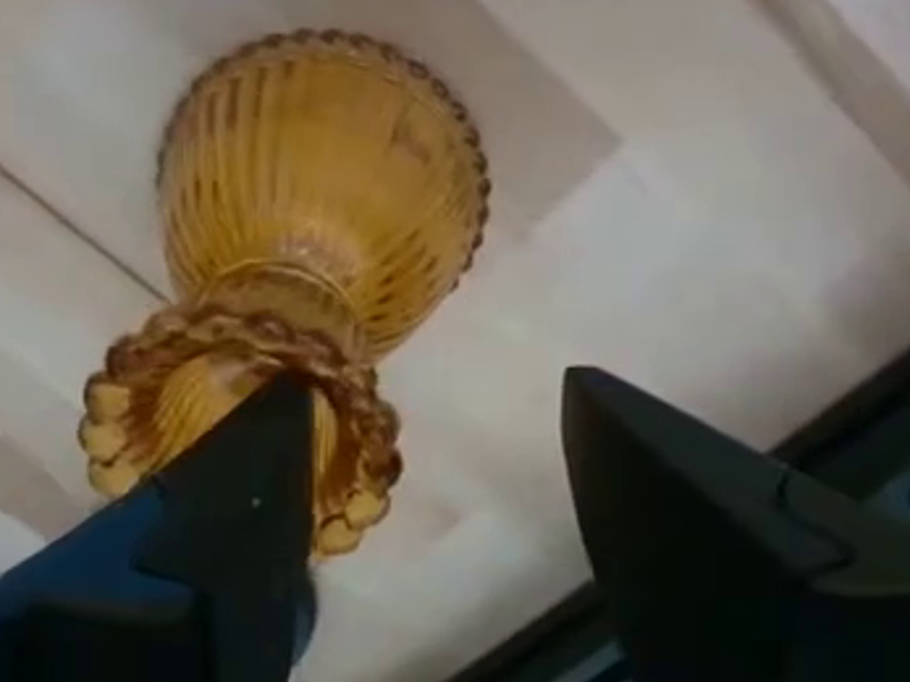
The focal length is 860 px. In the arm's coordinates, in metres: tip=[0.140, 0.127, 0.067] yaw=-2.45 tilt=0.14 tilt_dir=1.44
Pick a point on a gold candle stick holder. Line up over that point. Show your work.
Gold candle stick holder: at (323, 190)
Going straight down, the gripper lands at: (463, 247)
Error right in the picture ≈ -0.023 m
Error up in the picture ≈ 0.015 m
Picture right, in the arm's axes = (cos(yaw), sin(yaw)) = (cos(-2.45), sin(-2.45)) = (-0.770, -0.638)
Picture up, in the arm's axes = (-sin(yaw), cos(yaw)) = (0.638, -0.770)
Move = error right × picture right + error up × picture up = -0.023 × (-0.770, -0.638) + 0.015 × (0.638, -0.770) = (0.027, 0.003) m
Goal = tip + move = (0.140, 0.127) + (0.027, 0.003) = (0.167, 0.130) m
Distance to move = √(0.027² + 0.003²) = 0.027 m
Lined up before the move (within 0.02 m)? 0.027 ≥ 0.02, so no
